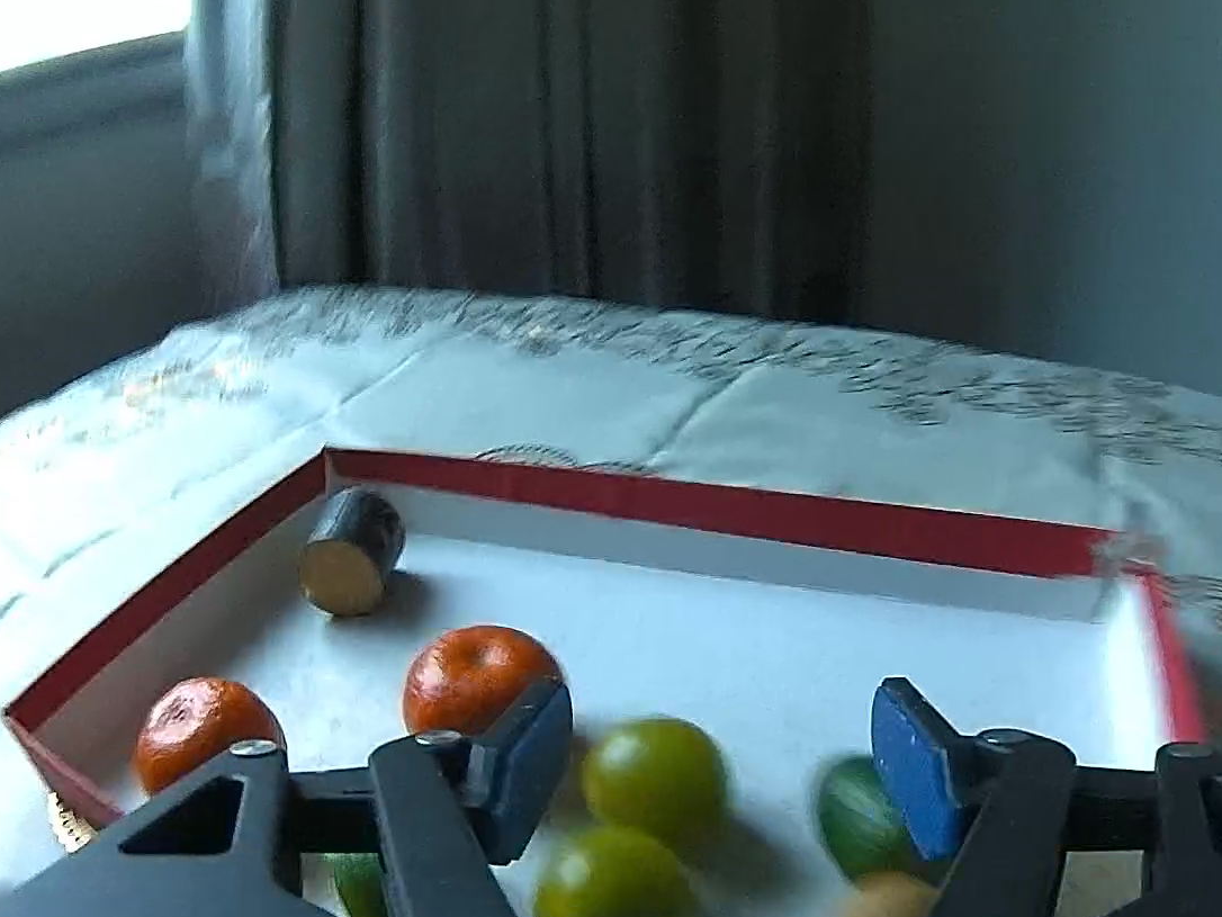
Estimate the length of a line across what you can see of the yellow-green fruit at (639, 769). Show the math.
True span ≈ 3.6 cm
Endpoints: (590, 746), (727, 810)
Span in the image = √((727 - 590)² + (810 - 746)²) = 151 px
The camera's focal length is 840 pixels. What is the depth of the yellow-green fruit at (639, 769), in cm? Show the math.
Depth = focal length · true span / span in the image = 840 · 3.6 / 151 = 20.0 cm
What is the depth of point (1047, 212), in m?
1.010
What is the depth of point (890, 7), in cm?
105.4
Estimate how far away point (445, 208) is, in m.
0.785
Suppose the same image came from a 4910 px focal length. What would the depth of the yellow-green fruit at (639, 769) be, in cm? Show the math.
Depth = focal length · true span / span in the image = 4910 · 3.6 / 151 = 117.1 cm
